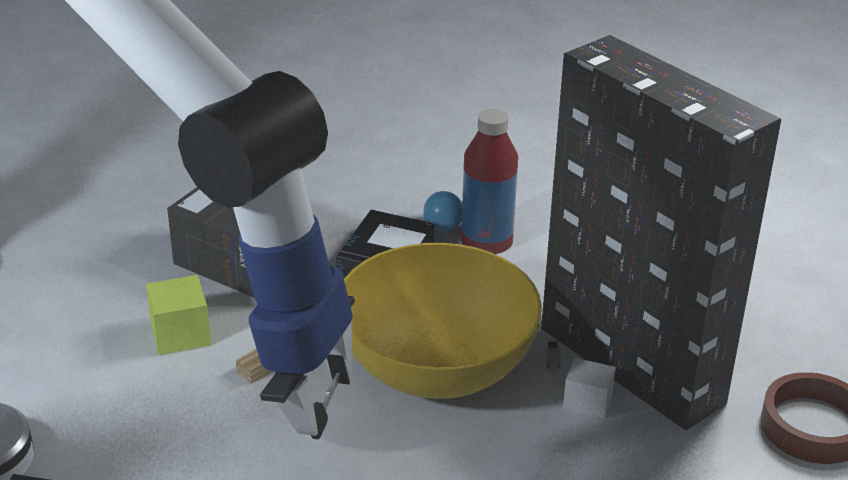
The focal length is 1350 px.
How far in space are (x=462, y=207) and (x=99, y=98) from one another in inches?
20.77

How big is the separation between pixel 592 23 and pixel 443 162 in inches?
16.44

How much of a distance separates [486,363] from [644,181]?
0.202 metres

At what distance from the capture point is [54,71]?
67.16 inches

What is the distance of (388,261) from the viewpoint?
127.6cm

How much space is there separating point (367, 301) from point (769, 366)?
0.379m

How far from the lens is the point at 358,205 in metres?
1.467

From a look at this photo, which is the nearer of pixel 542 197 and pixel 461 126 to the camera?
pixel 542 197

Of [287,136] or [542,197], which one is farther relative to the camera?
[542,197]

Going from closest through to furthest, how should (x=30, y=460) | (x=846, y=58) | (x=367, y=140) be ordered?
(x=30, y=460)
(x=367, y=140)
(x=846, y=58)

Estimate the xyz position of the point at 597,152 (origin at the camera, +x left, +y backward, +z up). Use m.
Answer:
(-0.146, -1.139, 0.074)

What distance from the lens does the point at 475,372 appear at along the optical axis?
3.755ft

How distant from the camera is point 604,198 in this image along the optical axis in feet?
3.784

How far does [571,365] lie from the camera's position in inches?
47.27

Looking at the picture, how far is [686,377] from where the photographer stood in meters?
1.155

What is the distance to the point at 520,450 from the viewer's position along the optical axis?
3.807 ft

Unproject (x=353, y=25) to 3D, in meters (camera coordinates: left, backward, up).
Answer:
(0.095, -1.824, 0.290)

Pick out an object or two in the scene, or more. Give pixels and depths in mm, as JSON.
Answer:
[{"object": "block", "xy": [589, 387], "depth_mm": 1181}]
